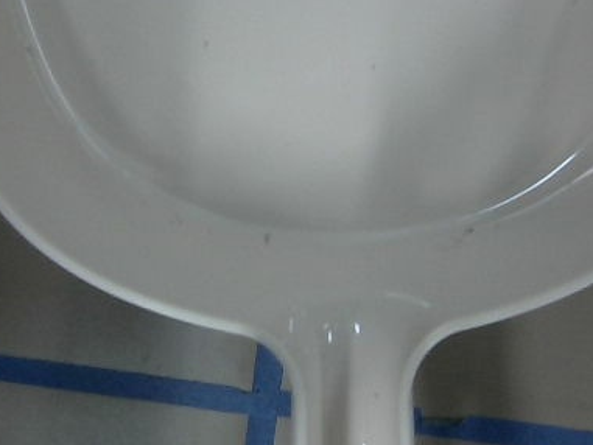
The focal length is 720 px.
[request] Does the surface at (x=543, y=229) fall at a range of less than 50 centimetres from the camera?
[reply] Yes
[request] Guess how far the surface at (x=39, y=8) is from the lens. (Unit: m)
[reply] I'd say 0.236 metres.
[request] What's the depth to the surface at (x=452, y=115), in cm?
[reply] Approximately 23.1 centimetres.
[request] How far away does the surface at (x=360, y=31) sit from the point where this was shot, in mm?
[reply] It's 229 millimetres away.
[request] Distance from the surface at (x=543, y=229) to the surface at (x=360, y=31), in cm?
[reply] They're about 8.7 centimetres apart.
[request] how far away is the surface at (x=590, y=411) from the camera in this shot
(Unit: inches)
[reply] The surface at (x=590, y=411) sits about 9.7 inches away.
